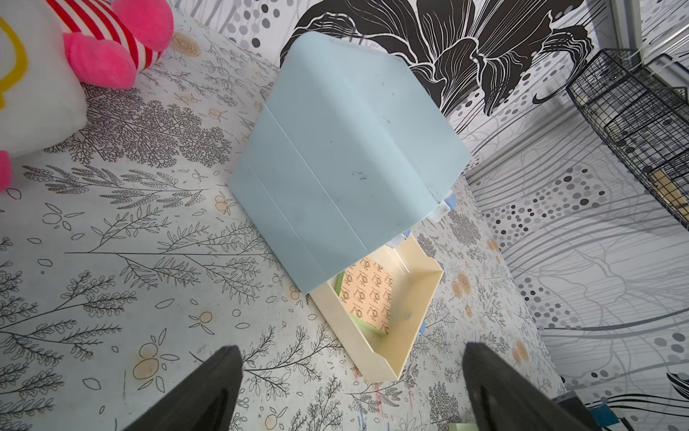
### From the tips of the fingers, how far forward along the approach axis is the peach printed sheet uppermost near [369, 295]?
Approximately 6.2 inches.

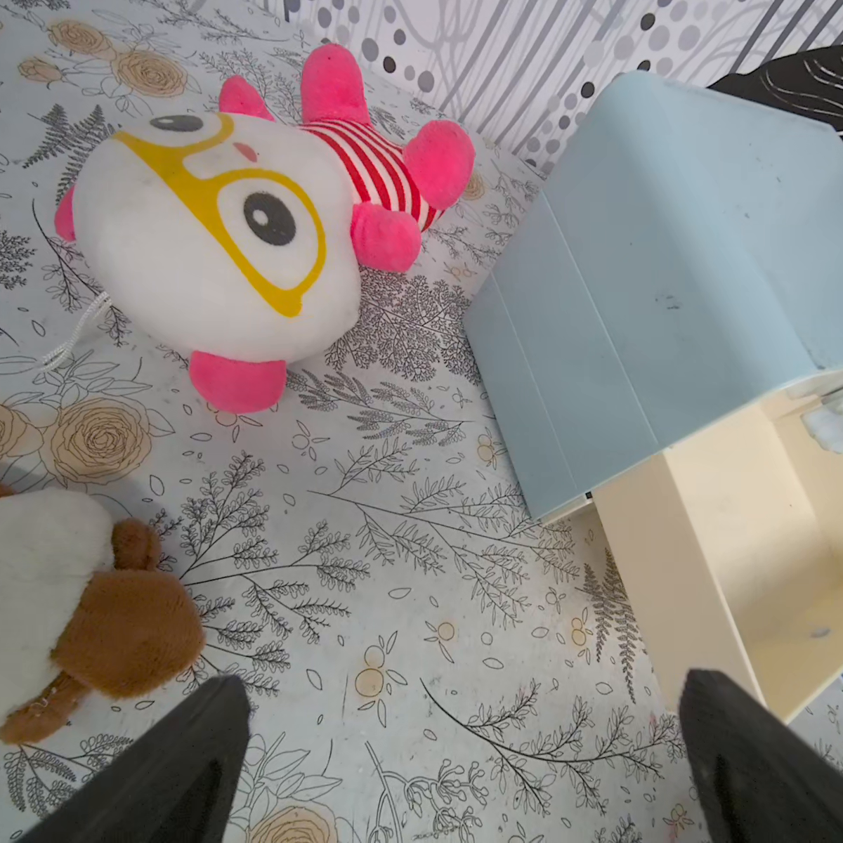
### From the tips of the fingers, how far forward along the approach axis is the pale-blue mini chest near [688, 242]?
Approximately 4.5 inches.

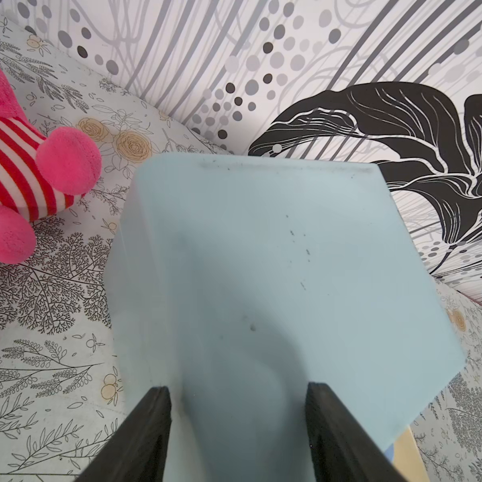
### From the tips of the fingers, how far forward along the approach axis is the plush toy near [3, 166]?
Approximately 4.3 inches.

